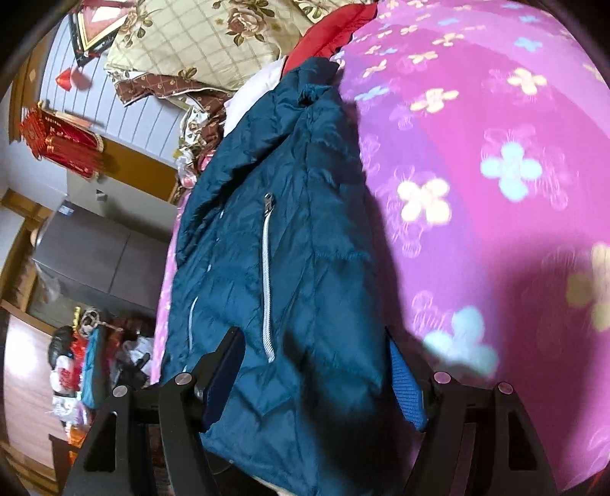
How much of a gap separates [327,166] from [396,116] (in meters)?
0.088

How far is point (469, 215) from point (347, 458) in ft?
0.437

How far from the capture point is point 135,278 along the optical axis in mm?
1287

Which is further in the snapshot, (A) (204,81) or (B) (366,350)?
(A) (204,81)

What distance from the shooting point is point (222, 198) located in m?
0.385

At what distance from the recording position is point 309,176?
6.81 inches

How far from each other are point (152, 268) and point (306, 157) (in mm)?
1675

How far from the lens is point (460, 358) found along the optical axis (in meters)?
0.085

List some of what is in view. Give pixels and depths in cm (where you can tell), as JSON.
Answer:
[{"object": "bed cover", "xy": [476, 152], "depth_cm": 10.1}, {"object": "grey cabinet", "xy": [99, 255]}]

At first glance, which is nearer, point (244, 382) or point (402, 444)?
point (402, 444)

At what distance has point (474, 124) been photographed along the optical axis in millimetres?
104

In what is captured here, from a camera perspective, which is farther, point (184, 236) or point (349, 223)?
point (184, 236)

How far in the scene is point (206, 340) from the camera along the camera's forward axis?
23.8 centimetres

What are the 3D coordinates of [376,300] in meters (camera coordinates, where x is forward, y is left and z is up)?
(0.109, -0.033, -0.014)

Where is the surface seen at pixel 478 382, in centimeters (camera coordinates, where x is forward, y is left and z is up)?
(7.4, -7.5, -4.9)

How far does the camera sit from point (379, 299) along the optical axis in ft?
0.366

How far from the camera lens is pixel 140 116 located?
0.905 m

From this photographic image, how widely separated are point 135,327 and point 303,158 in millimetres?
1586
